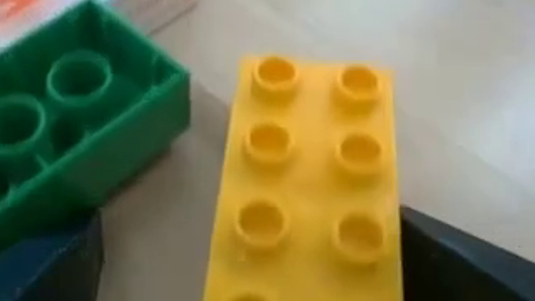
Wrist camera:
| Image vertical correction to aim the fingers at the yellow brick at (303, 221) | up |
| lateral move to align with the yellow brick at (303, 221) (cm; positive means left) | -0.7 |
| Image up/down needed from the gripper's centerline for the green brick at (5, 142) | up |
